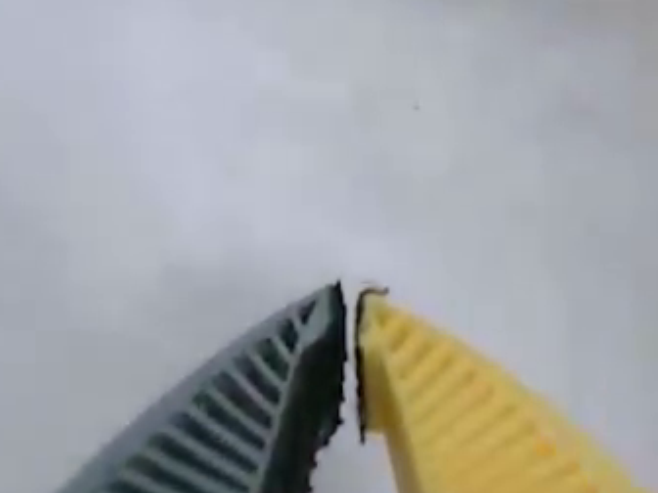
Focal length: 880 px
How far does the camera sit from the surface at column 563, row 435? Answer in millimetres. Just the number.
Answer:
99
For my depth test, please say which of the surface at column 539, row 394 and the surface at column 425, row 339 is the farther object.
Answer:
surface at column 539, row 394
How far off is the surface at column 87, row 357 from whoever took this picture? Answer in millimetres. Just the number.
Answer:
176
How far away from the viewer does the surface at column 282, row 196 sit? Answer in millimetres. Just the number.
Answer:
168
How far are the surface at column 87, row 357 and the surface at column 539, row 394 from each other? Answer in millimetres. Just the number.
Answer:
86
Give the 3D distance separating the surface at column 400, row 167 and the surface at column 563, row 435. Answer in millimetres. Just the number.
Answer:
73
